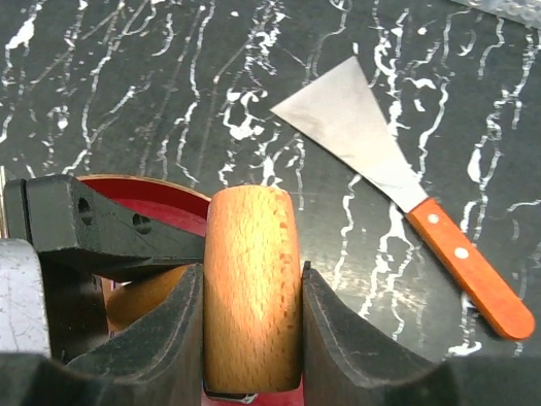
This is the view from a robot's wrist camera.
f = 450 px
- hey, in this photo is the roller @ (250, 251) on the left or right side of the handle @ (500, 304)?
= left
- Does the roller have to move farther from or closer to the camera to get to the handle?
= farther
- Would the handle be too wide to fit between fingers spread 1 centimetre apart? True or false?
= True.
